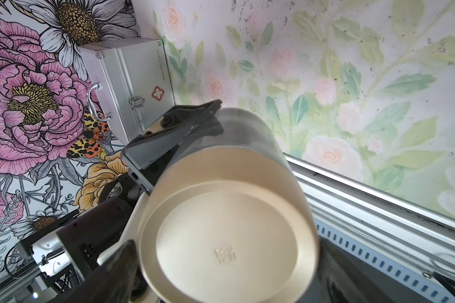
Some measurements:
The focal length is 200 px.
Prompt: distance from camera to the tan disc lid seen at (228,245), in cm? Round it. Spell it out.
Response: Eight centimetres.

